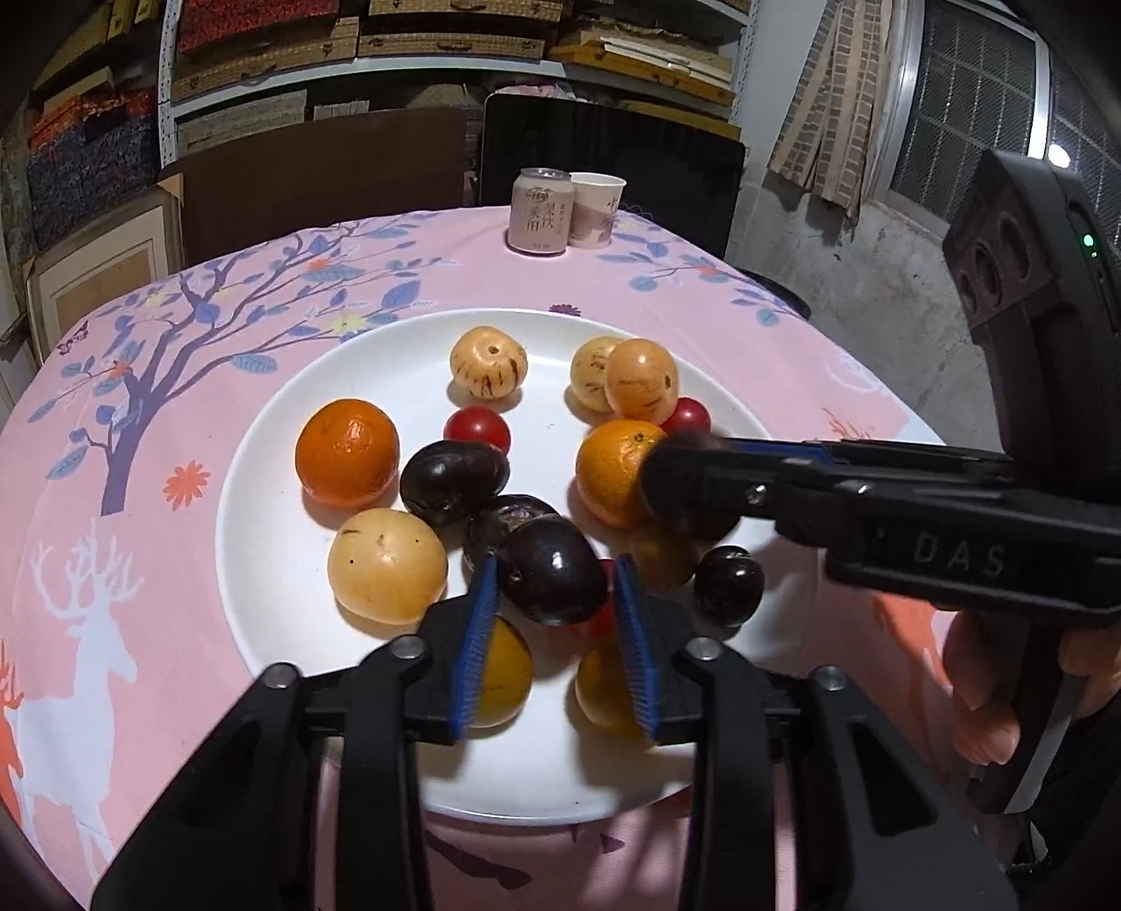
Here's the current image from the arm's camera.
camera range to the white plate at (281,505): 16.0 cm
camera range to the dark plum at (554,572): 11.0 cm
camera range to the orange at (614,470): 16.9 cm
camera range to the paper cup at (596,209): 41.8 cm
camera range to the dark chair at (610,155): 107.7 cm
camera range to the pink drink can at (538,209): 38.4 cm
